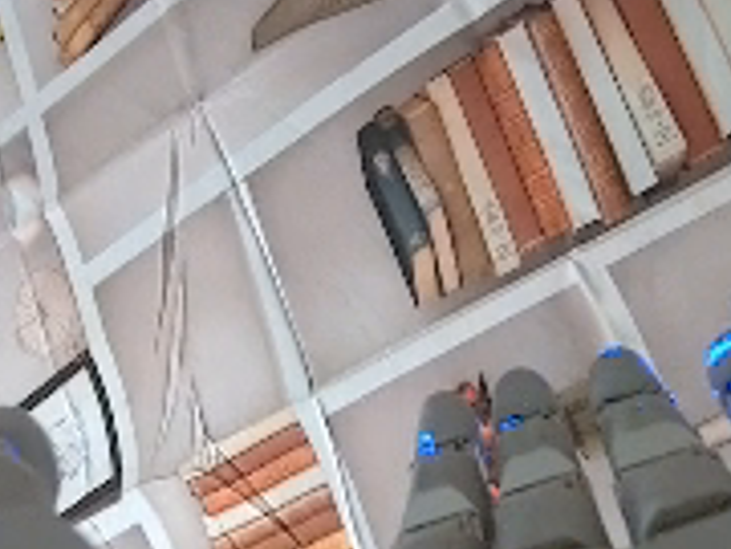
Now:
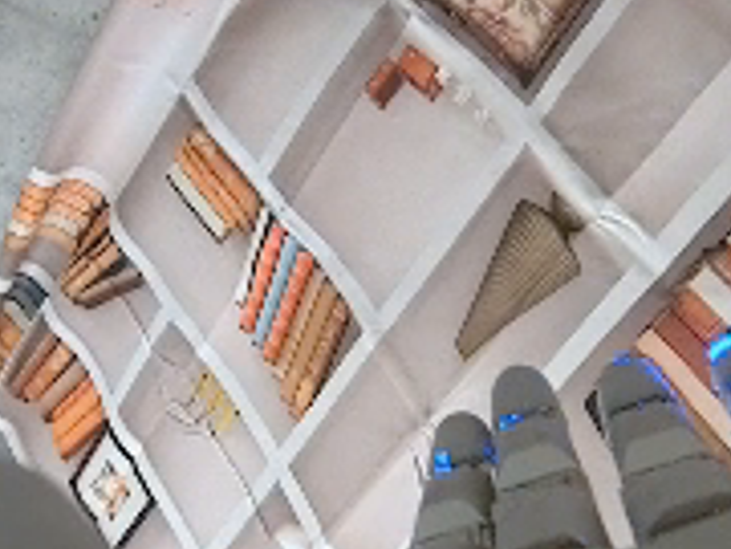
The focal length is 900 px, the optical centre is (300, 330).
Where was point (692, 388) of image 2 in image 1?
[464, 146]
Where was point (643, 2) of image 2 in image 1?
out of view
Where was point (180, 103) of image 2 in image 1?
out of view
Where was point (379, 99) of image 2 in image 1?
out of view
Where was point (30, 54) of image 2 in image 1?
out of view
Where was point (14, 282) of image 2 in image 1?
out of view
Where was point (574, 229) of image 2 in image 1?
out of view
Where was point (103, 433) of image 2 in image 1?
out of view
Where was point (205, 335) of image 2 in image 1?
out of view
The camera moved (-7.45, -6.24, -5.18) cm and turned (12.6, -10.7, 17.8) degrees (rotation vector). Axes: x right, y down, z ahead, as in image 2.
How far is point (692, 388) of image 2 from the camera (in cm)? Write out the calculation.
Same point in image 1: (464, 146)
Lens distortion: small, but non-square pixels can throw off triangulation
Depth by eye ≈ 60.4 cm
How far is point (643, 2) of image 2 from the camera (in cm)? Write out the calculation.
Same point in image 1: out of view, so can't triangulate
Depth by eye ≈ 64.4 cm
